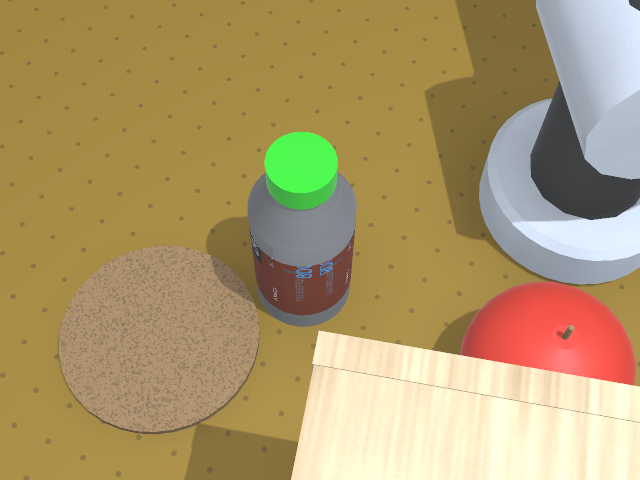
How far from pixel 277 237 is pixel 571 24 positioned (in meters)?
0.150

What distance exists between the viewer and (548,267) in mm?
451

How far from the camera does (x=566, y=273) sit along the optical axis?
0.450 m

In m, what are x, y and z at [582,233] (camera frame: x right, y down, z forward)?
(0.131, -0.003, 0.438)

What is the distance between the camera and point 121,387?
0.430 m

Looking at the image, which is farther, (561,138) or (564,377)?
(561,138)

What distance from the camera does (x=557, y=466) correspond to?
239 millimetres

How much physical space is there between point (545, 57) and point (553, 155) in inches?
5.36

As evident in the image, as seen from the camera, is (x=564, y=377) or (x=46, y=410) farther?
(x=46, y=410)

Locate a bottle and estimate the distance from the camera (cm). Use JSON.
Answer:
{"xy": [302, 231], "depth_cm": 37.3}

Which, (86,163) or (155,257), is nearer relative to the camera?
(155,257)

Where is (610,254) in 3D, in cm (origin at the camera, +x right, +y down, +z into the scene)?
(14.3, 0.7, 43.4)

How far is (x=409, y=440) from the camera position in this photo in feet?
0.795

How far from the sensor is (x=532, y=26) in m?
0.547

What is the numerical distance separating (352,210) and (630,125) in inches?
4.70

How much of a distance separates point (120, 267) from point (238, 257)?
0.062m

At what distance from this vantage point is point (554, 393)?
24.9cm

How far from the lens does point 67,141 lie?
0.504 m
